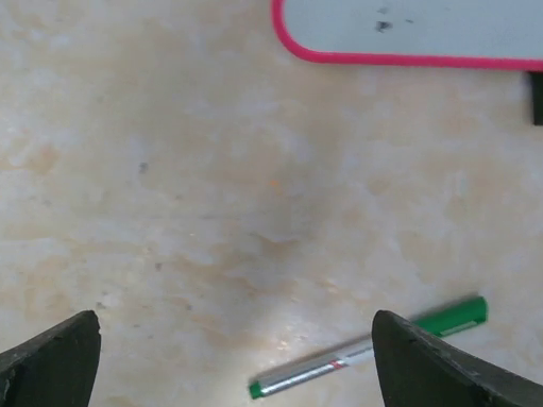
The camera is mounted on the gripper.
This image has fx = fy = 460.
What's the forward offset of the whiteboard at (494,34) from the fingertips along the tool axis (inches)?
5.9 inches
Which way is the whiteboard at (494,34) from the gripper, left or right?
right
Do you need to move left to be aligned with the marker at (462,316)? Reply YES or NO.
NO
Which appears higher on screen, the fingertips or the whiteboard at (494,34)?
the whiteboard at (494,34)
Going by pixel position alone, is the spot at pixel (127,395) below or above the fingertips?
below
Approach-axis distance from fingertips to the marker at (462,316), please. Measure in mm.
60 millimetres
